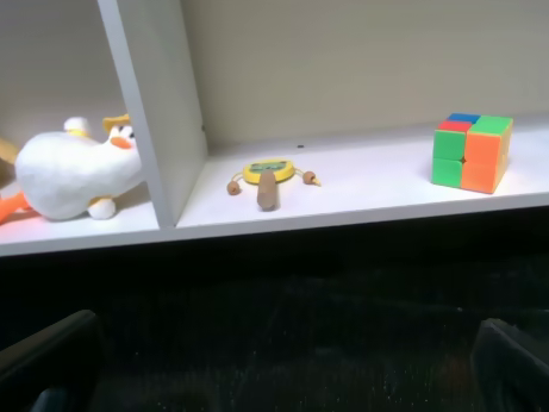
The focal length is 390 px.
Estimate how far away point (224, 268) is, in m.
0.41
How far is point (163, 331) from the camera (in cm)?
33.8
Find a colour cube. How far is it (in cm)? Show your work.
Position in the image: (472, 138)
Endpoints: (465, 188), (475, 116)
Apparent size = sqrt((475 - 465)^2 + (188 - 116)^2) = 73 px
Actual size: about 6.0 cm
Depth = focal length * actual size / apparent size = 390 * 6.0 / 73 = 32.1 cm
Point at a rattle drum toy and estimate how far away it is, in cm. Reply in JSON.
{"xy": [264, 173], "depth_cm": 36.9}
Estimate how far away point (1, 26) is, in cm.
38.8
